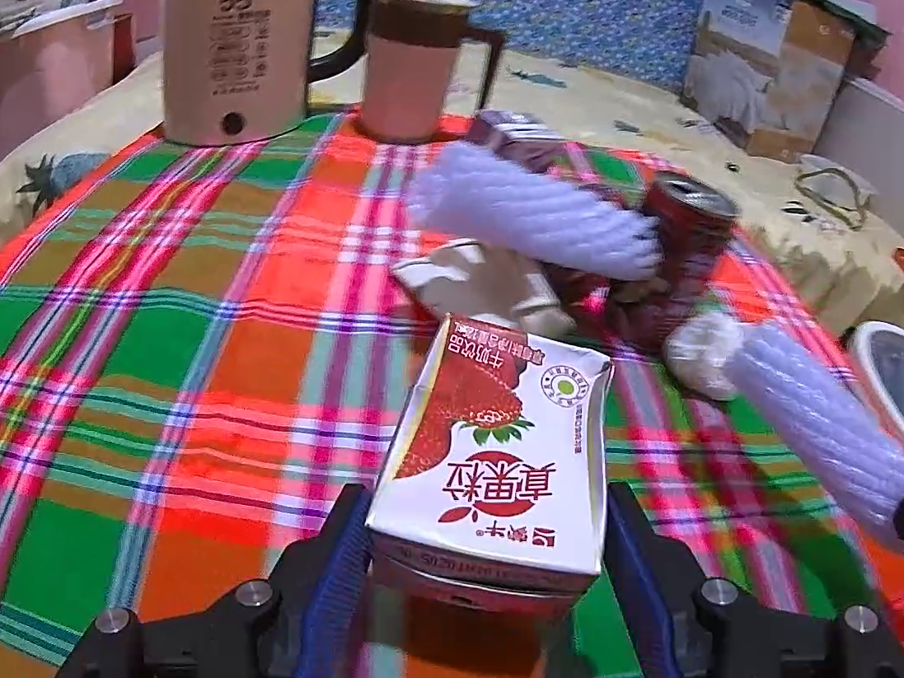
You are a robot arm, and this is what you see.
**Question:** If a wiper moved rightward across the whole photo, which would it pass later, the kettle or the mug?
**Answer:** The mug.

**Question:** Which piece, left or right, would the mug land in if the picture were sliced top to bottom at a point between the kettle and the mug?
**Answer:** Right.

